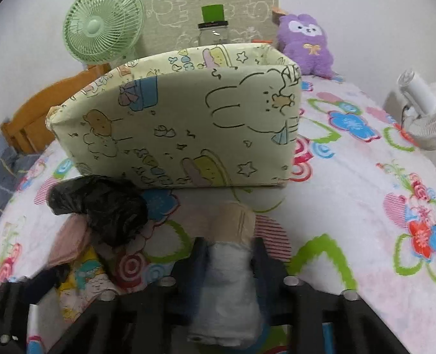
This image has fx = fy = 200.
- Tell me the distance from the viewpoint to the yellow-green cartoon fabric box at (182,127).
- approximately 12.3 cm
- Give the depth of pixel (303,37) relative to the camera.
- approximately 36.8 cm
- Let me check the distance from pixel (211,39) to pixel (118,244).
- approximately 46.0 cm
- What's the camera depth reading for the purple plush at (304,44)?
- approximately 37.2 cm
